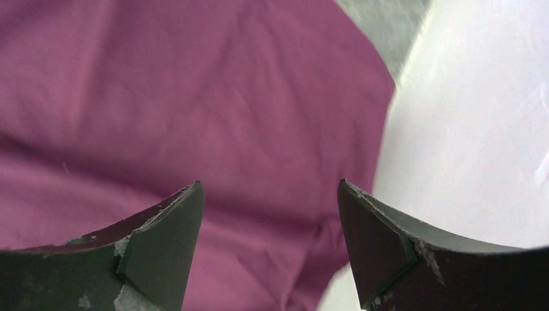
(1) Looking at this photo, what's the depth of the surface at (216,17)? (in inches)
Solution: Around 10.6 inches.
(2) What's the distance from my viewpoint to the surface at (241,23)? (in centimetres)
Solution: Around 27.9 centimetres.
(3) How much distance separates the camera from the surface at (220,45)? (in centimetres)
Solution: Around 27.4 centimetres.
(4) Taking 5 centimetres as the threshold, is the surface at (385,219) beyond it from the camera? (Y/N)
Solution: Y.
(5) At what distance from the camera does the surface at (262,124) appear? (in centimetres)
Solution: Around 30.5 centimetres.
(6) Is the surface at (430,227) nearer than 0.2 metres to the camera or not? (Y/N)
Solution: Y.
